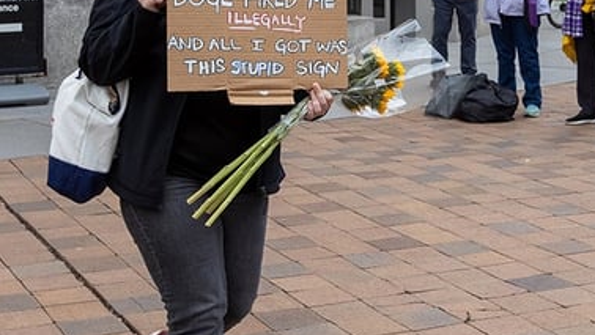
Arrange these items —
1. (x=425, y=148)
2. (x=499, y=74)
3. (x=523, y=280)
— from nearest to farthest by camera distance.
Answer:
(x=523, y=280) → (x=425, y=148) → (x=499, y=74)

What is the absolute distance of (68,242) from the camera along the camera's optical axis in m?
7.00

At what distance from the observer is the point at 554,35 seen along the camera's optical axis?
21.7m

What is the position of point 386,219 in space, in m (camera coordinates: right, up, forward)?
(0.50, -0.29, 7.65)

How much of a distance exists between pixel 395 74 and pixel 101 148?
0.98 m

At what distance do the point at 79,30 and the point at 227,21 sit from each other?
963 cm

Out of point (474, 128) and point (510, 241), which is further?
point (474, 128)

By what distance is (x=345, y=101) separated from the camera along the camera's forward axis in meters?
4.14

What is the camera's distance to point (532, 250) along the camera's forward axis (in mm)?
6894

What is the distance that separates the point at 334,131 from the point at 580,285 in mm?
5044

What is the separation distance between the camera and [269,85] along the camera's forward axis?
371 centimetres

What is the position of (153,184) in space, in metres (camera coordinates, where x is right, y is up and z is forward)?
(-0.39, -0.05, 3.67)

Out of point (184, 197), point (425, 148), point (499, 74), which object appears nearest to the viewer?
point (184, 197)

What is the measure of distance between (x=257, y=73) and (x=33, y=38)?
27.6 feet

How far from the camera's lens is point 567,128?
37.1ft

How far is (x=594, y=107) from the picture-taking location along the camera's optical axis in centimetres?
1139

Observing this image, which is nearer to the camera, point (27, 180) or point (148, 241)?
point (148, 241)

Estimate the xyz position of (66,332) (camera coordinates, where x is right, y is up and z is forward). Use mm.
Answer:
(-930, -667, 5472)

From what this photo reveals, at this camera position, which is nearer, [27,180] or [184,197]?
[184,197]

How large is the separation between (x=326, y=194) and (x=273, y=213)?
28.1 inches

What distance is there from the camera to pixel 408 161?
31.5 ft

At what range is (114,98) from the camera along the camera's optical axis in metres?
3.77

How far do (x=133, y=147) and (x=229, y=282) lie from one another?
1.65ft
